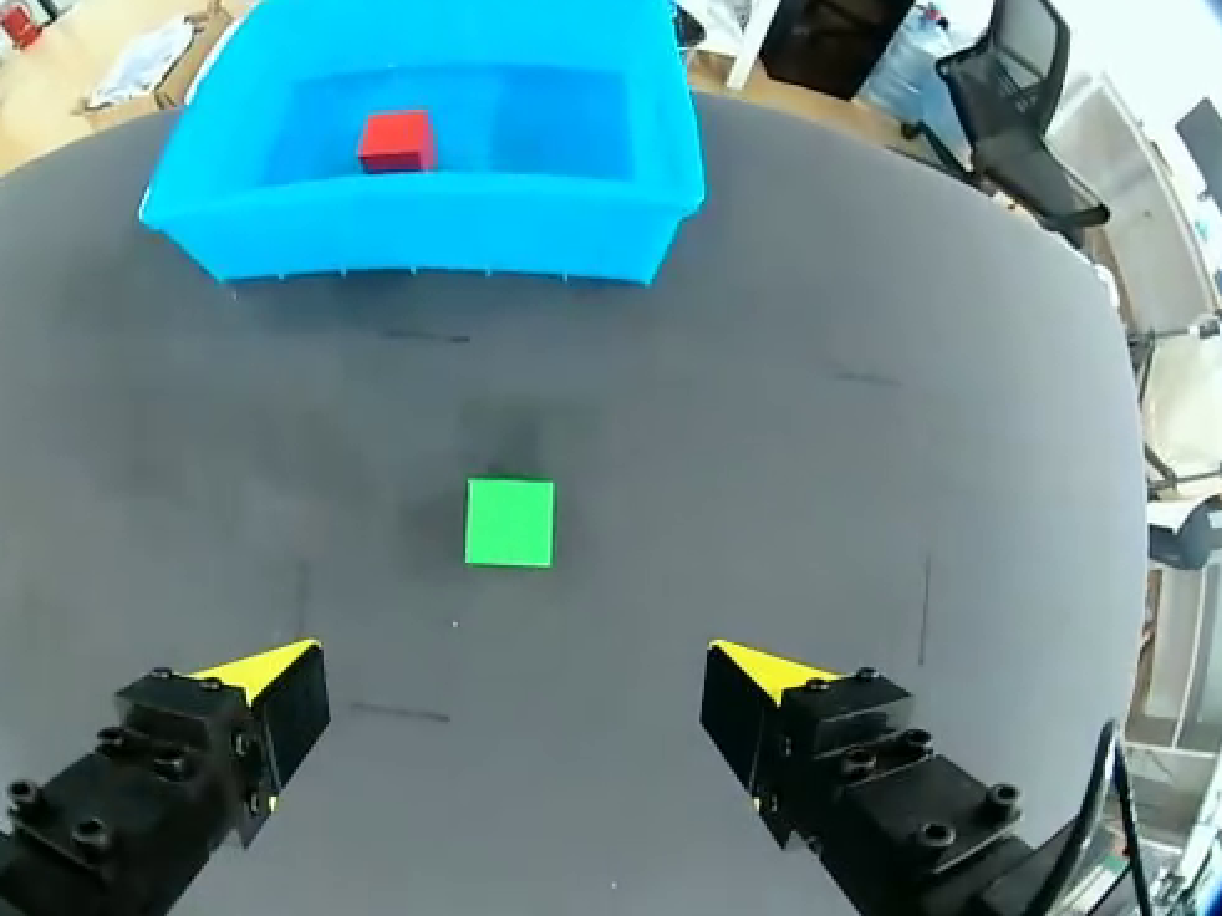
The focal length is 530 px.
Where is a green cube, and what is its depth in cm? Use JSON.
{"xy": [508, 514], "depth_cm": 18.0}
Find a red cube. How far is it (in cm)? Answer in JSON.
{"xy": [399, 135], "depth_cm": 20.0}
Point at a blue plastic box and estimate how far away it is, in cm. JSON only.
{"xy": [548, 83], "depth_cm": 24.0}
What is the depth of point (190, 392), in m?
0.21
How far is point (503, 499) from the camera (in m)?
0.18
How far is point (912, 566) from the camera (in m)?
0.21
